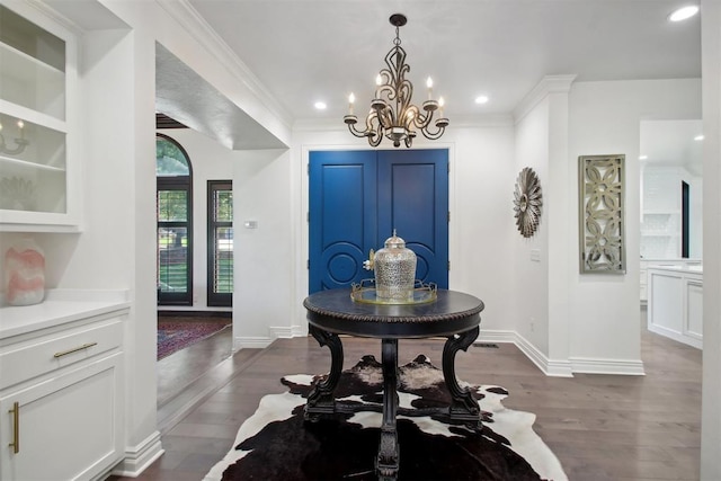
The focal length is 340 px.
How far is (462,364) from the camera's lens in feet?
10.4

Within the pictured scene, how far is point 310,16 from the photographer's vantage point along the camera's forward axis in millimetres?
2127

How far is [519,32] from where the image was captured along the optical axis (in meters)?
2.30

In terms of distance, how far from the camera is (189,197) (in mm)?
5797

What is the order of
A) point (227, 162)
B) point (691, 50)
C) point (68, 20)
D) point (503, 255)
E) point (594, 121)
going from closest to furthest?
point (68, 20)
point (691, 50)
point (594, 121)
point (503, 255)
point (227, 162)

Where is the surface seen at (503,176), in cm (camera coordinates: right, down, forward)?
(162, -73, 389)

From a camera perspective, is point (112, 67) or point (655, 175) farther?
point (655, 175)

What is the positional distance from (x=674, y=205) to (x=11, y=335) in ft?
28.4

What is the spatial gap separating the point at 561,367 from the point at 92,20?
12.8 feet

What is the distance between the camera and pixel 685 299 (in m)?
3.90

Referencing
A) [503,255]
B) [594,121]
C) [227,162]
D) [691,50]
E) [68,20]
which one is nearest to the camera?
[68,20]

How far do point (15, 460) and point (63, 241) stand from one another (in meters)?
0.97

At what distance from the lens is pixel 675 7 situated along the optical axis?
2.05m

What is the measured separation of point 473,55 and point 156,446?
324 centimetres

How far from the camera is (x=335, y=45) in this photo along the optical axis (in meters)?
2.44

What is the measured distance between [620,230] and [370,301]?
249 cm

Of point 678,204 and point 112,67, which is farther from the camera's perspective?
point 678,204

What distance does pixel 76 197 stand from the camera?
5.44 ft

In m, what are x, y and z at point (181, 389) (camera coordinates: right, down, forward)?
(-1.45, 1.21, 2.77)

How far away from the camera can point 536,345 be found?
3.24 metres

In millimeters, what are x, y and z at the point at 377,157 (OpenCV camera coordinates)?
(205, -977, 4004)

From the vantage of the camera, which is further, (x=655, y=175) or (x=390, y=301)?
(x=655, y=175)

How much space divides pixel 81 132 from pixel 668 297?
19.2ft
